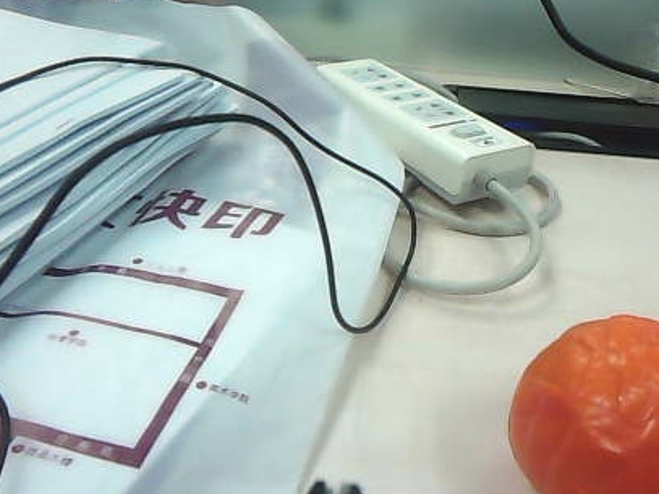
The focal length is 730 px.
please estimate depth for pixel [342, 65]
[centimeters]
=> Roughly 56.2cm.
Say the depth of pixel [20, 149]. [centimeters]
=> I'd say 33.3cm.
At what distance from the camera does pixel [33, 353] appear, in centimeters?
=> It's 30.4cm away.
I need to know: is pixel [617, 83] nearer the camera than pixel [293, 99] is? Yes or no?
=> no
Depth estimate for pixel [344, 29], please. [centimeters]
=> 65.5cm or so.
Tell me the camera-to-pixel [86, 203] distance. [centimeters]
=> It's about 35.3cm away.
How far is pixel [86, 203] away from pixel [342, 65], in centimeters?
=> 26.9cm or so.
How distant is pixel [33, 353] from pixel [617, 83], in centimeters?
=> approx 51.8cm
